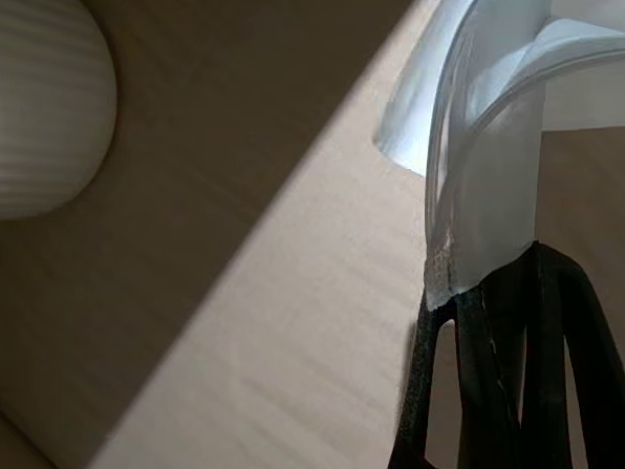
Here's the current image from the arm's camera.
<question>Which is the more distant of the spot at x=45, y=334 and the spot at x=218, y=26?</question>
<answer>spot at x=45, y=334</answer>
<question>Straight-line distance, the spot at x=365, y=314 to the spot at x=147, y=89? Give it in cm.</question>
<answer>11.1</answer>
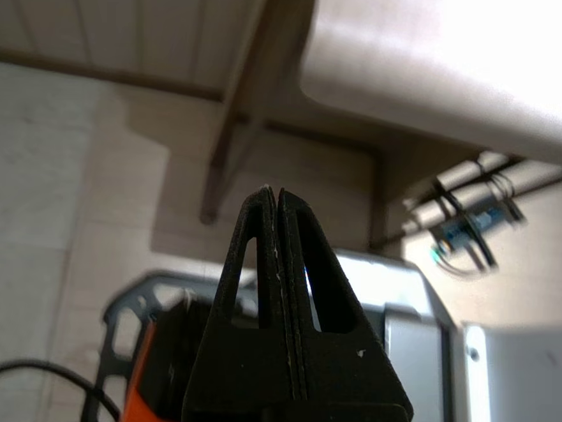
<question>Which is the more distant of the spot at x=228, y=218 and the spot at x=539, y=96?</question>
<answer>spot at x=228, y=218</answer>
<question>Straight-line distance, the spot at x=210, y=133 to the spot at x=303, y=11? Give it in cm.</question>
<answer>82.1</answer>
